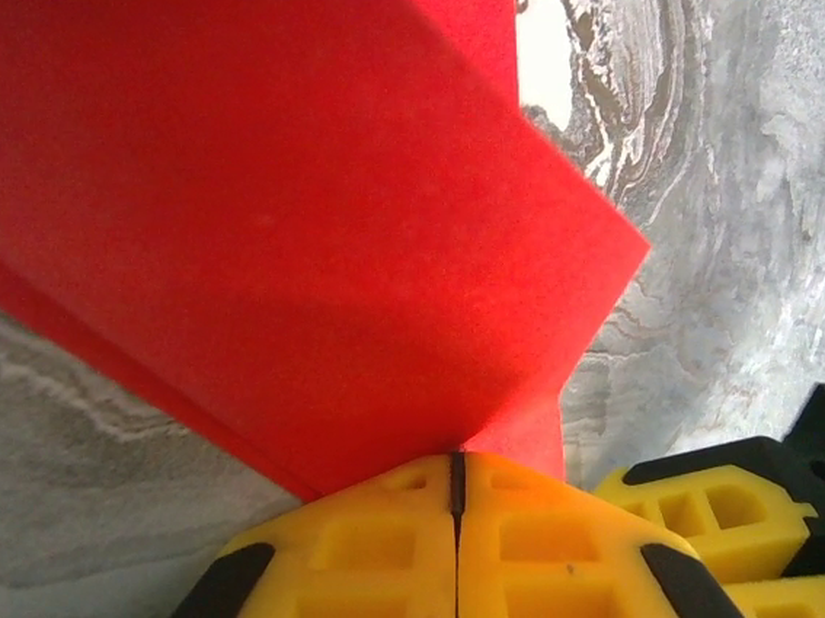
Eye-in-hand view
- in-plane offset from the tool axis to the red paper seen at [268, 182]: Left 0.018 m and up 0.056 m
